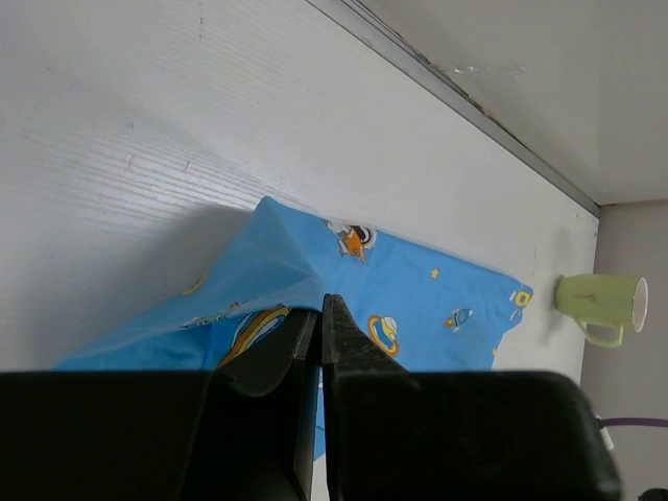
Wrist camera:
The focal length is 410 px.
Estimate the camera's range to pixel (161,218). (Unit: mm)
258 mm
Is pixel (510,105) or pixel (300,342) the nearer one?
pixel (300,342)
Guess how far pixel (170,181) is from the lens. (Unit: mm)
261 mm
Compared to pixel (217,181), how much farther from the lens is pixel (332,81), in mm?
64 mm
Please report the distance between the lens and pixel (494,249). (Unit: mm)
530 mm
